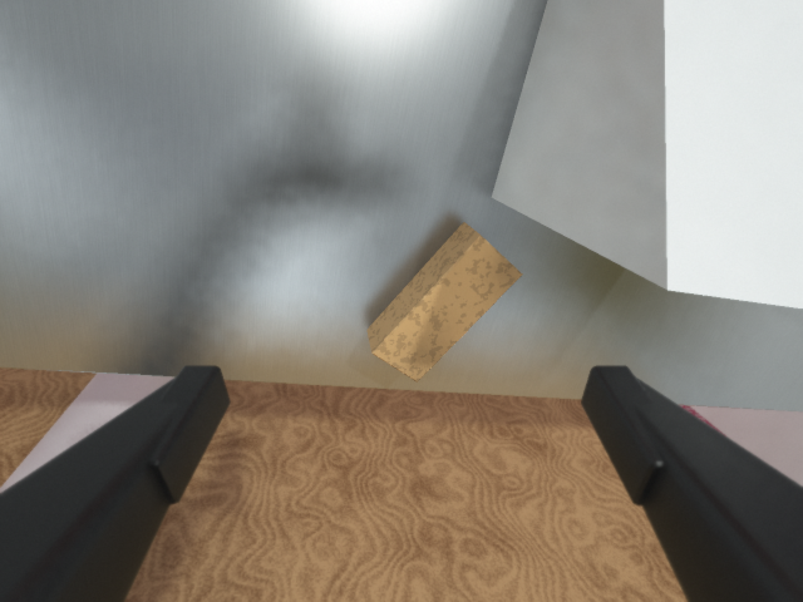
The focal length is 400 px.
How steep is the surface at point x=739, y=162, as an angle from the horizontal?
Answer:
Approximately 32 degrees
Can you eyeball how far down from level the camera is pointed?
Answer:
Approximately 62 degrees
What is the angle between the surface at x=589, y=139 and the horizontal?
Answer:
Approximately 90 degrees
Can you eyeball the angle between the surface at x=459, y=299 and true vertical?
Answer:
Approximately 90 degrees
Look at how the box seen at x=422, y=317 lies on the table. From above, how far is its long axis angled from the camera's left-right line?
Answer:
Approximately 48 degrees
